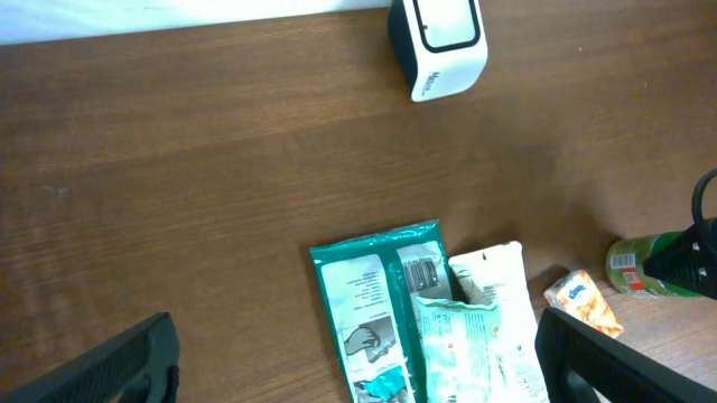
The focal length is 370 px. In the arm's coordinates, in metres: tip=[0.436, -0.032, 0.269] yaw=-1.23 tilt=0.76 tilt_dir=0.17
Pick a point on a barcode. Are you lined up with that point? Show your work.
Barcode: pixel (420, 272)
Going straight down, the gripper lands at: (312, 315)
Gap right in the picture ≈ 0.108 m
Gap up in the picture ≈ 0.044 m
Picture right, in the arm's axes = (cos(yaw), sin(yaw)) = (cos(-1.23), sin(-1.23)) = (0.334, -0.942)
Picture up, in the arm's axes = (-sin(yaw), cos(yaw)) = (0.942, 0.334)
Move = gap right * picture right + gap up * picture up = 0.108 * (0.334, -0.942) + 0.044 * (0.942, 0.334) = (0.078, -0.087) m
Goal = tip + move = (0.436, -0.032) + (0.078, -0.087) = (0.514, -0.119) m
Distance to move = sqrt(0.078^2 + (-0.087)^2) = 0.117 m
Lined up (within 0.02 m)? 0.117 >= 0.02, so no
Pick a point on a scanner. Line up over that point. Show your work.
Scanner: pixel (439, 45)
Going straight down, the gripper lands at: (312, 315)
Gap right in the picture ≈ 0.119 m
Gap up in the picture ≈ 0.279 m
Picture right, in the arm's axes = (cos(yaw), sin(yaw)) = (cos(-1.23), sin(-1.23)) = (0.334, -0.942)
Picture up, in the arm's axes = (-sin(yaw), cos(yaw)) = (0.942, 0.334)
Move = gap right * picture right + gap up * picture up = 0.119 * (0.334, -0.942) + 0.279 * (0.942, 0.334) = (0.303, -0.019) m
Goal = tip + move = (0.436, -0.032) + (0.303, -0.019) = (0.739, -0.051) m
Distance to move = sqrt(0.303^2 + (-0.019)^2) = 0.304 m
Lined up before moving (within 0.02 m)? 0.304 >= 0.02, so no
